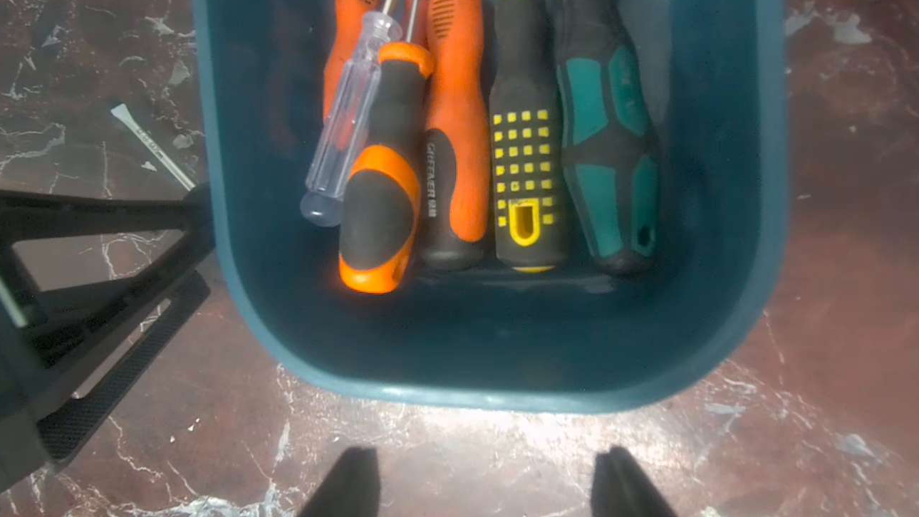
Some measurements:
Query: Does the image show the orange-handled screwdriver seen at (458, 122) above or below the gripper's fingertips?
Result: above
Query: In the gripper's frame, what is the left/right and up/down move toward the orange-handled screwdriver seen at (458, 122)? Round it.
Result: left by 1 cm; up by 3 cm
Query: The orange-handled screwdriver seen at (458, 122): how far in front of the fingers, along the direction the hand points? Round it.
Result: 10 cm
